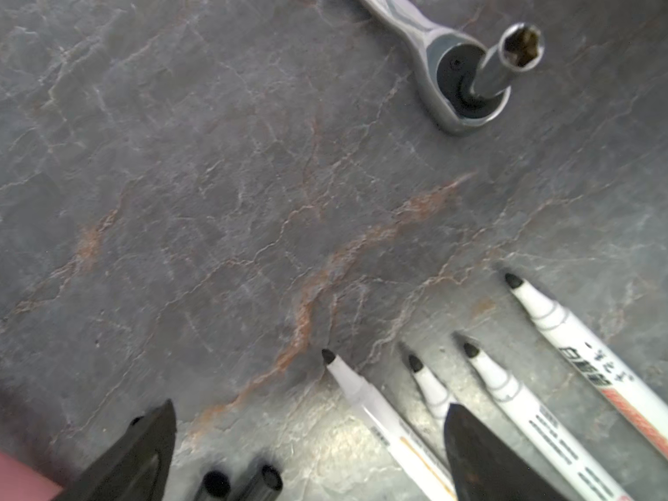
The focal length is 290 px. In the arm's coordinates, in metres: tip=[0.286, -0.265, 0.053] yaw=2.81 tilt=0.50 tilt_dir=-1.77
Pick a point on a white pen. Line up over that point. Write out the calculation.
White pen: pixel (600, 366)
Where the gripper would land: (308, 374)
Gap right in the image ≈ 0.116 m
Gap up in the image ≈ 0.010 m
Image right, in the arm's axes = (cos(yaw), sin(yaw)) = (cos(2.81), sin(2.81)) = (-0.946, 0.326)
Image up, in the arm's axes = (-sin(yaw), cos(yaw)) = (-0.326, -0.946)
Move = gap right × image right + gap up × image up = 0.116 × (-0.946, 0.326) + 0.010 × (-0.326, -0.946) = (-0.113, 0.028) m
Target = tip + move = (0.286, -0.265) + (-0.113, 0.028) = (0.173, -0.237) m
Distance to move = √((-0.113)² + 0.028²) = 0.116 m
Lined up to begin with (within 0.02 m)? 0.116 ≥ 0.02, so no
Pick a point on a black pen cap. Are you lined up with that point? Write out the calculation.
Black pen cap: pixel (258, 496)
Where the gripper would land: (308, 374)
Gap right in the image ≈ -0.024 m
Gap up in the image ≈ -0.051 m
Image right, in the arm's axes = (cos(yaw), sin(yaw)) = (cos(2.81), sin(2.81)) = (-0.946, 0.326)
Image up, in the arm's axes = (-sin(yaw), cos(yaw)) = (-0.326, -0.946)
Move = gap right × image right + gap up × image up = -0.024 × (-0.946, 0.326) + (-0.051) × (-0.326, -0.946) = (0.039, 0.040) m
Target = tip + move = (0.286, -0.265) + (0.039, 0.040) = (0.325, -0.225) m
Distance to move = √(0.039² + 0.040²) = 0.056 m
Lined up (within 0.02 m)? 0.056 ≥ 0.02, so no
